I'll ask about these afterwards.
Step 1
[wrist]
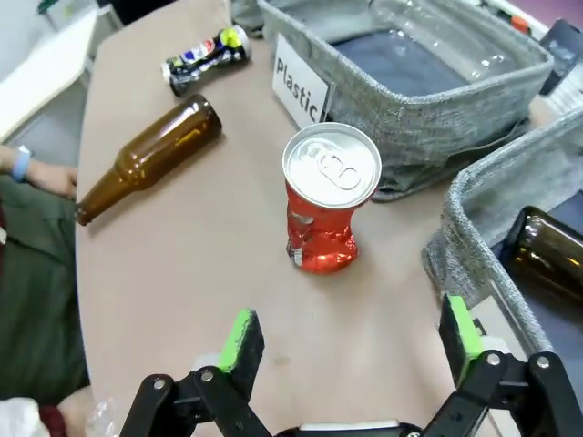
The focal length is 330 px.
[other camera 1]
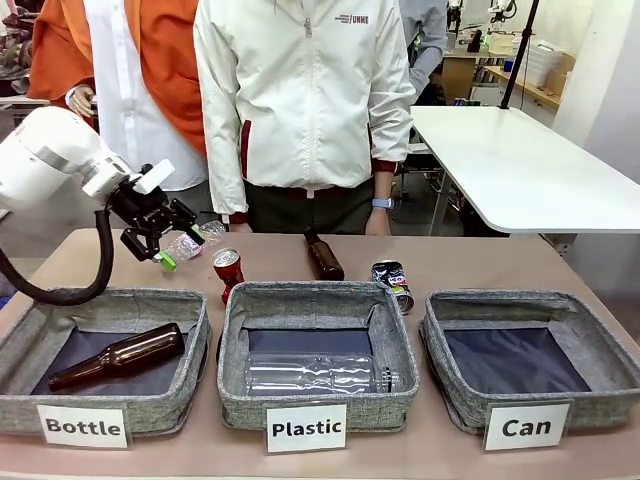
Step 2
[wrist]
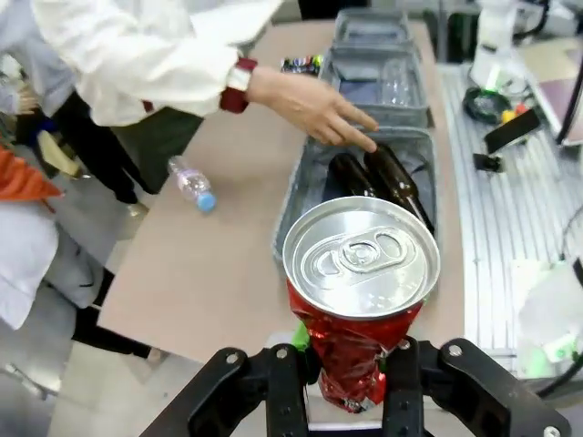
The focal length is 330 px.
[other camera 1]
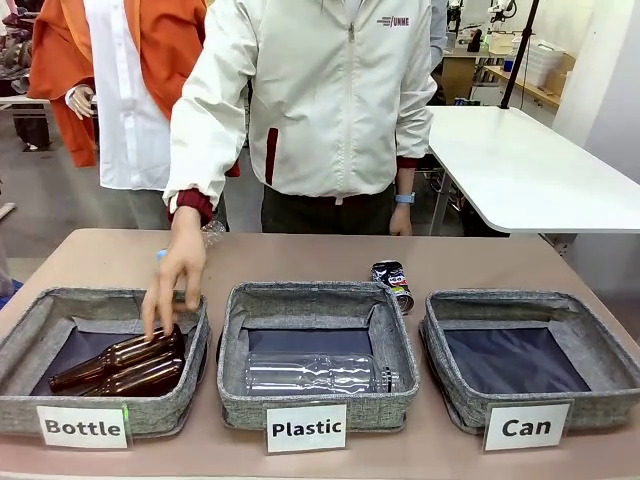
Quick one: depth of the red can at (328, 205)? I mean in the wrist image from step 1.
Approximately 160mm
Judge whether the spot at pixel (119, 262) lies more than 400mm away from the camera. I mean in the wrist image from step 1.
No
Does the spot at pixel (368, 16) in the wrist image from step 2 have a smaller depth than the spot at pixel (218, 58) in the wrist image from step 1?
No
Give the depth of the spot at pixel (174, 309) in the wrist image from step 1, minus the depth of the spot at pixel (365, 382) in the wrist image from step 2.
148mm
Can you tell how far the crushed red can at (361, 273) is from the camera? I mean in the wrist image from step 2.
Approximately 101mm
